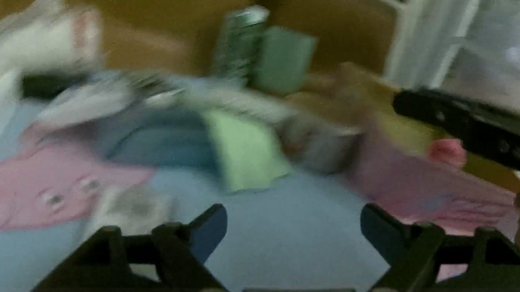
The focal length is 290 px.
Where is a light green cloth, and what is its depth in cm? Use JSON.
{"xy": [244, 150], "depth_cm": 23.5}
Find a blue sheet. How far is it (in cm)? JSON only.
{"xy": [291, 255], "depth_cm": 19.1}
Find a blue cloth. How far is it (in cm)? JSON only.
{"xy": [166, 142], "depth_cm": 21.5}
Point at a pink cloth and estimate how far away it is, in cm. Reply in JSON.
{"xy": [427, 189], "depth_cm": 26.4}
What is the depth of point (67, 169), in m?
0.164
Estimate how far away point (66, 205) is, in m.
0.141
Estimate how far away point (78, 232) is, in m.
0.132
